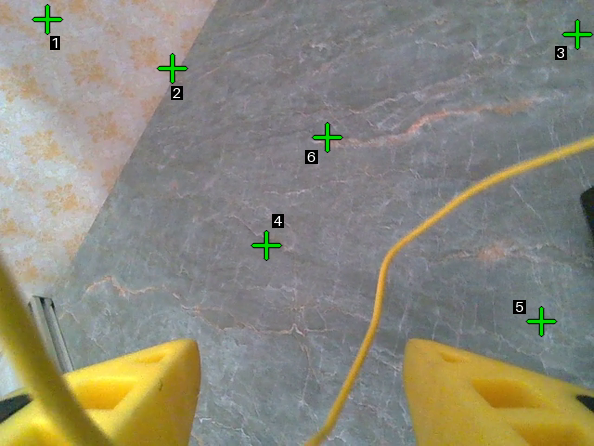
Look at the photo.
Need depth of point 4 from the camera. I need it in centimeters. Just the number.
33.2
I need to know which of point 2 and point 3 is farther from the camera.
point 2
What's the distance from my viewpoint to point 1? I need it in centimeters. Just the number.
51.5
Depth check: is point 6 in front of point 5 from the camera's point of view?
No.
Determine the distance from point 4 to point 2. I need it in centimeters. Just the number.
47.6
